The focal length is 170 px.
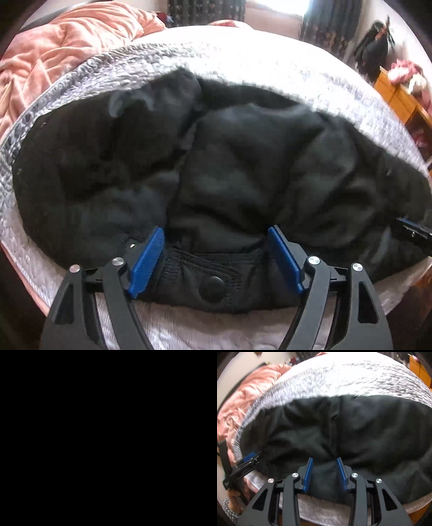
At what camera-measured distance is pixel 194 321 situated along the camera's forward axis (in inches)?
3.49

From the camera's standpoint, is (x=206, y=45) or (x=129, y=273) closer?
(x=129, y=273)

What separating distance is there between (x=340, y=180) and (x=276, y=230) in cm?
6.8

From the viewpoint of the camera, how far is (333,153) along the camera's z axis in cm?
11.2

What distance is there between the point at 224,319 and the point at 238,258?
5.1 cm

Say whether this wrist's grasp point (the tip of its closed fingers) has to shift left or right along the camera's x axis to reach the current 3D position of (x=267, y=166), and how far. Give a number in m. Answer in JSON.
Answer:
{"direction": "right", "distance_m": 0.039}

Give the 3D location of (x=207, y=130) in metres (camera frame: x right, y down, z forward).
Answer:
(-0.006, -0.041, 0.128)

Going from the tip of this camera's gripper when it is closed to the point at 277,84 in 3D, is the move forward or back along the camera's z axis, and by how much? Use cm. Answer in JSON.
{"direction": "forward", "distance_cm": 12.7}

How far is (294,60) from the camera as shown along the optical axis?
0.391m

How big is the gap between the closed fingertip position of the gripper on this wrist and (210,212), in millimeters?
21

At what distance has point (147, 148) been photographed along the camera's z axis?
12.5 centimetres

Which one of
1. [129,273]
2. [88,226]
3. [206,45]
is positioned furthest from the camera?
[206,45]

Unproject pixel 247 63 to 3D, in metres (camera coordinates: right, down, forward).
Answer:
(0.074, -0.277, 0.310)

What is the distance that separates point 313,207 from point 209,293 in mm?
95

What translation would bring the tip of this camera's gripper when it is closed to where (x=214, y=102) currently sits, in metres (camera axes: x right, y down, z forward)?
(0.000, -0.111, 0.015)

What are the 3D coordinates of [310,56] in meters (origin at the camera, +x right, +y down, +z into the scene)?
(0.432, -0.578, 0.503)

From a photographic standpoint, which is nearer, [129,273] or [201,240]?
[129,273]

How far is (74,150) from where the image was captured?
0.365 feet

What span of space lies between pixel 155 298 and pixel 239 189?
10.2 centimetres

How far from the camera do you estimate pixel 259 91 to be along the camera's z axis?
0.145m

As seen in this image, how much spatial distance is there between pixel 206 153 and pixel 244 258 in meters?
0.081

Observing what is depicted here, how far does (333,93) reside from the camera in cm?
28.7

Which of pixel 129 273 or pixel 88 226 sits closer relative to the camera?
pixel 129 273

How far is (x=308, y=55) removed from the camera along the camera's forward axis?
511 mm

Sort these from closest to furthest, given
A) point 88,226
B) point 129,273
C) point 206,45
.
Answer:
point 129,273 < point 88,226 < point 206,45

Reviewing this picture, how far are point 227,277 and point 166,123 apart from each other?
0.411 feet

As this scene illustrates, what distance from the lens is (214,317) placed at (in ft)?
0.299
